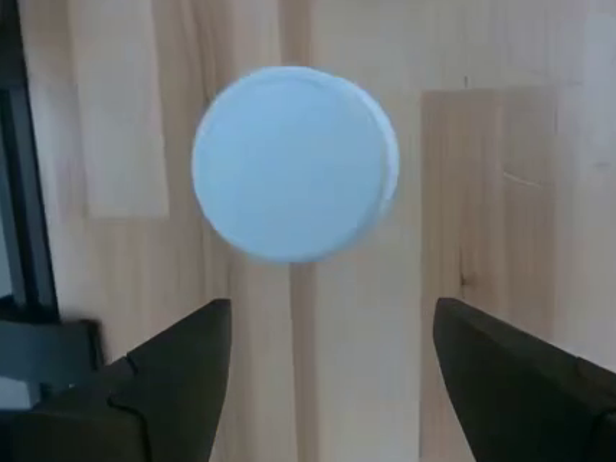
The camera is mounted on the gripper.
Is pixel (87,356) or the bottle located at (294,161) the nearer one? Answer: The bottle located at (294,161)
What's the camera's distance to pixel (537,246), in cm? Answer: 14.3 cm
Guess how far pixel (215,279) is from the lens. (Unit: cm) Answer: 16.7 cm
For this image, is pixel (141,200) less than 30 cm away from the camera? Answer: Yes
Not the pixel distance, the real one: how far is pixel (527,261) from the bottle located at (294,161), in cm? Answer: 9.5 cm
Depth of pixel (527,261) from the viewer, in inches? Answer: 5.7 in
